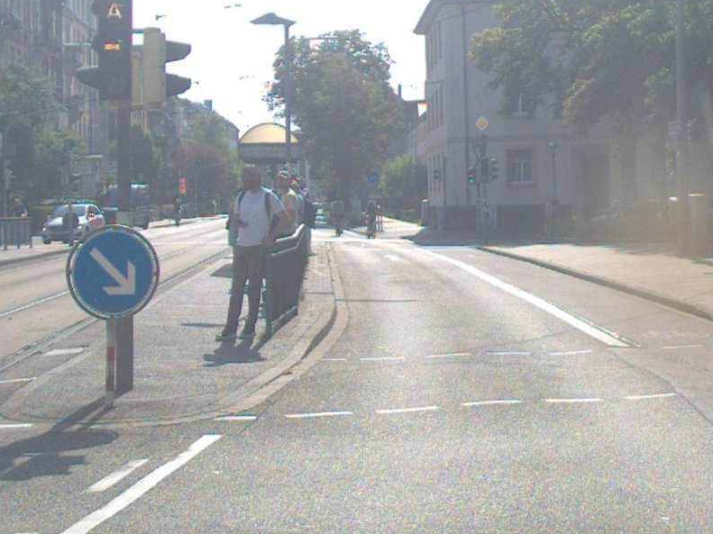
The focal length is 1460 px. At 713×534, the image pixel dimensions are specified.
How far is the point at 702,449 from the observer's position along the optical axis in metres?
8.86

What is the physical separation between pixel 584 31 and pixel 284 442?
47.8m

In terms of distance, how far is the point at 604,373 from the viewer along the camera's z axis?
43.3 ft

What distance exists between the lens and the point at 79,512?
24.6 feet

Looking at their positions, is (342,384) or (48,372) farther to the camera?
(48,372)

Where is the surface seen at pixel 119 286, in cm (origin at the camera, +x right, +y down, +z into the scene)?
(-172, 14, 1090)

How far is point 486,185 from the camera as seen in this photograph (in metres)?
53.8

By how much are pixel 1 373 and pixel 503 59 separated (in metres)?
47.0

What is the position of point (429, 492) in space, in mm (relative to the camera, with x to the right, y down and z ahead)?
(392, 1137, 7766)

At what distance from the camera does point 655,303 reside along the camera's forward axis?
21.7m

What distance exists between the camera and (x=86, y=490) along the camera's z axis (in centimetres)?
809

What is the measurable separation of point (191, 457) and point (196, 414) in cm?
158

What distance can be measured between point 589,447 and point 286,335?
23.8 ft

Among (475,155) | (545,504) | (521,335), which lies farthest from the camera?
(475,155)

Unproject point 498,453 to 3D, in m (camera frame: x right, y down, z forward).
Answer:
(0.86, 1.07, 8.80)

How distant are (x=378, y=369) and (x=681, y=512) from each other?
21.6 feet

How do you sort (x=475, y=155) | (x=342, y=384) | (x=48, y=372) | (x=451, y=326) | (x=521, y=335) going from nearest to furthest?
(x=342, y=384)
(x=48, y=372)
(x=521, y=335)
(x=451, y=326)
(x=475, y=155)

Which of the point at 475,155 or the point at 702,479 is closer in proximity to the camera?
the point at 702,479

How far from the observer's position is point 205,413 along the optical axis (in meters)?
10.8

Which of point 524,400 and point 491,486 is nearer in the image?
point 491,486

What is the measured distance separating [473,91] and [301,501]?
59929 mm

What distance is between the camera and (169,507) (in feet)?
24.8

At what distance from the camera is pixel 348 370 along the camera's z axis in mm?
13444
